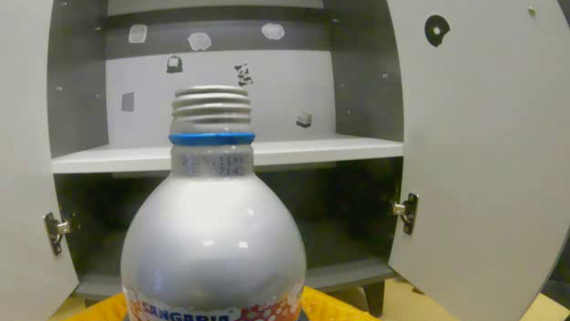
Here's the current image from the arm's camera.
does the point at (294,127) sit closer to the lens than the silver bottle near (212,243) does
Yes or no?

no

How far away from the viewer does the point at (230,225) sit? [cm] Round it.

8cm

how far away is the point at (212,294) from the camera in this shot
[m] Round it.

0.07m

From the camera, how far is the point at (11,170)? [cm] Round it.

19cm

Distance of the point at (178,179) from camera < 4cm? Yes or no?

no

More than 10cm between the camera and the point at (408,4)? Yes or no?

yes

